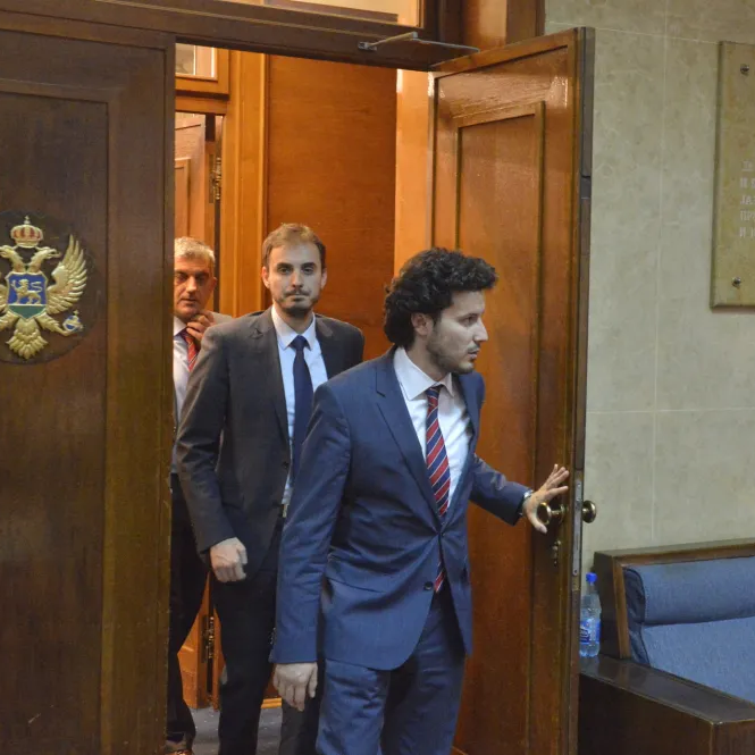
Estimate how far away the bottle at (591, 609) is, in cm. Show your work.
Endpoints: (591, 572), (589, 658)
Real size ≈ 25.1 cm
Apparent size = √((591 − 589)² + (658 − 572)²) = 86 px
Focal length ≈ 1570 px
Distance from the camera = focal length × real size / apparent size = 1570 × 25.1 / 86 = 458.2 cm
